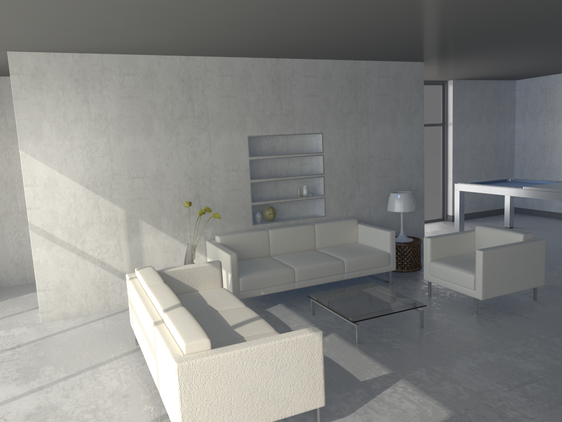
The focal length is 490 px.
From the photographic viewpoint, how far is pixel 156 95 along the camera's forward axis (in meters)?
4.85

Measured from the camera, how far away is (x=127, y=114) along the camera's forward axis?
4.76 m

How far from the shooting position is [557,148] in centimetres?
847

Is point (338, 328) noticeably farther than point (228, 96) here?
No

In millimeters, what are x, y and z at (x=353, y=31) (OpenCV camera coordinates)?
(612, -1525, 4130)

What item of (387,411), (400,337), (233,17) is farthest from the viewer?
(400,337)

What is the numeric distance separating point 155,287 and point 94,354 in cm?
101

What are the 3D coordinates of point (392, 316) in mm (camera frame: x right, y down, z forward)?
(1006, 947, 4385)

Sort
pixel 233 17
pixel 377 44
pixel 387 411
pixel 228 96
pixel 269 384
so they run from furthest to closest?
pixel 228 96
pixel 377 44
pixel 233 17
pixel 387 411
pixel 269 384

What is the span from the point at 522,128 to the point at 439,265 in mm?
5710

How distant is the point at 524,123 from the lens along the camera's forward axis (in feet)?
29.6

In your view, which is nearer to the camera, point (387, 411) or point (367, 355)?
point (387, 411)

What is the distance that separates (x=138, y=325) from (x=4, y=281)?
3359 millimetres

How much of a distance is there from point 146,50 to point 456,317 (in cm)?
372

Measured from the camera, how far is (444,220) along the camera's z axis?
8961 millimetres

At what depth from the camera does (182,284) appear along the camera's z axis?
412 centimetres

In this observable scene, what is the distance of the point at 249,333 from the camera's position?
320cm

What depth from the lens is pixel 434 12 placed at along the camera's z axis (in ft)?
11.9

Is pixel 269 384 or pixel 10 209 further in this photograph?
pixel 10 209

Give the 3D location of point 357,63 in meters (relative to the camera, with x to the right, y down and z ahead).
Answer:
(0.91, -1.74, 5.76)

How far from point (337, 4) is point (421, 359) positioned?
2555 millimetres

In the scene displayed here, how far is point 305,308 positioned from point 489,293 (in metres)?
1.66

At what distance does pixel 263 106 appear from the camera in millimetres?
5333
